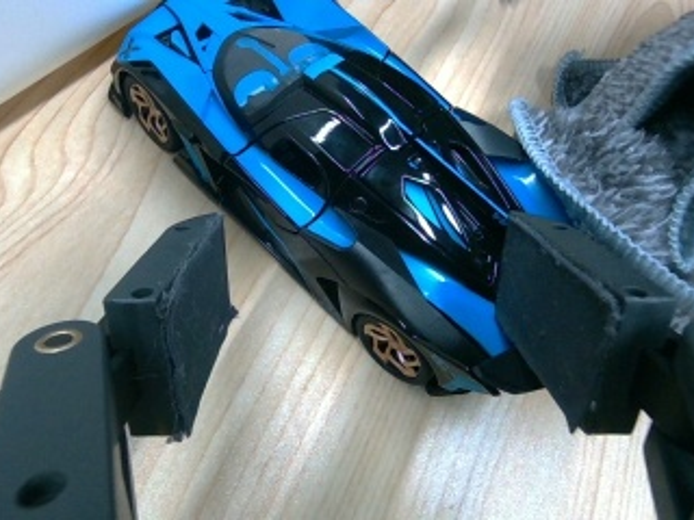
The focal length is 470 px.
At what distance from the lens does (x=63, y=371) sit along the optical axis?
60 millimetres

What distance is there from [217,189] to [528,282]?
77 mm

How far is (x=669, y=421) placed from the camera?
65mm

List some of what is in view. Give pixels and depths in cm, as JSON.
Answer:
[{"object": "blue toy car", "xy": [328, 163], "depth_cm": 10.5}]

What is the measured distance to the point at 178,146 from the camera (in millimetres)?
124

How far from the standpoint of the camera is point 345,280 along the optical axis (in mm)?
102

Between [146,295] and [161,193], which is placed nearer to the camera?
[146,295]

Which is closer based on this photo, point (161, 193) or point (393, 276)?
point (393, 276)

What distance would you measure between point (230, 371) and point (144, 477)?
0.093 feet

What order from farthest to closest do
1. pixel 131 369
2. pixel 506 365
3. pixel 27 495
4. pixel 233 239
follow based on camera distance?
pixel 233 239, pixel 506 365, pixel 131 369, pixel 27 495

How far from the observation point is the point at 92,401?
55 millimetres

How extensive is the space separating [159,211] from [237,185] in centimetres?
3.0

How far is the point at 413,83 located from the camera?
125mm

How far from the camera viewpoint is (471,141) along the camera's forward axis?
0.119m

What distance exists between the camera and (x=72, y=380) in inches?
2.31

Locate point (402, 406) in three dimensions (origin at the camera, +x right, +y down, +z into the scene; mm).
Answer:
(14, 36, 117)

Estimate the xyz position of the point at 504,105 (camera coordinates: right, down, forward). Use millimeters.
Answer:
(59, -58, 178)

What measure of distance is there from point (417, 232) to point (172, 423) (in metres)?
0.060
